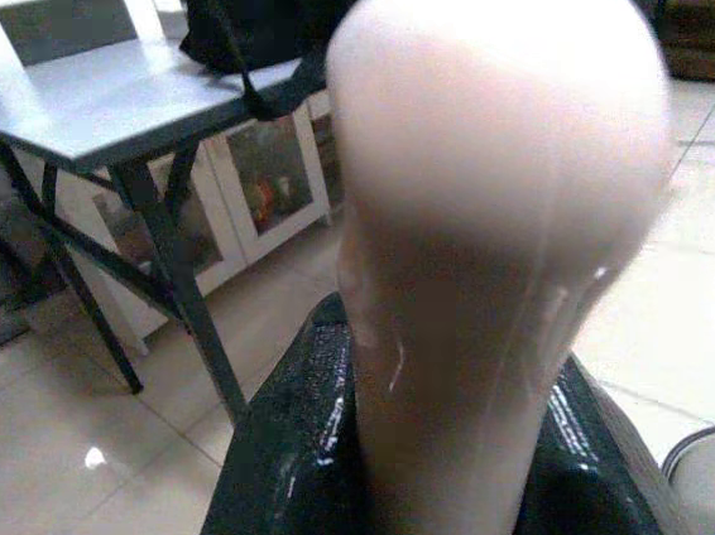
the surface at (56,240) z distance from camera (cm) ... 95.6
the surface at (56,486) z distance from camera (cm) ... 94.3
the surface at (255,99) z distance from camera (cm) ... 47.6
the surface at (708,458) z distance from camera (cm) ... 53.5
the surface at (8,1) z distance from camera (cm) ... 89.7
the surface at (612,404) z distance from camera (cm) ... 6.6
